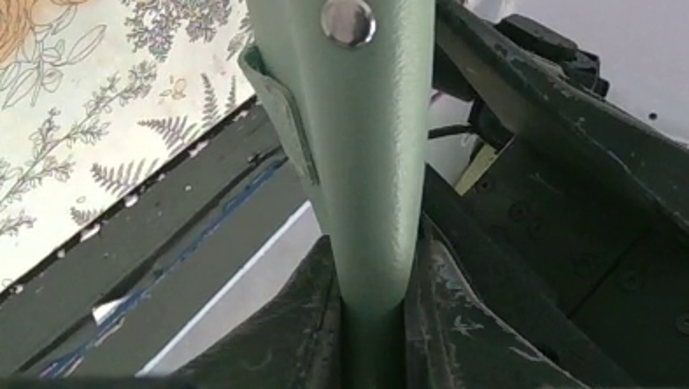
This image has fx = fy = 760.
Judging from the image, how far is point (x=106, y=97) from the sage-green card holder at (x=346, y=79) (centimetres)? approx. 23.5 cm
Tell me the distance from the viewpoint to the sage-green card holder at (x=346, y=79). (in centimetres) approx. 9.2 cm
Quick one: depth of point (x=539, y=382) (centimetres)? approx. 7.8 cm
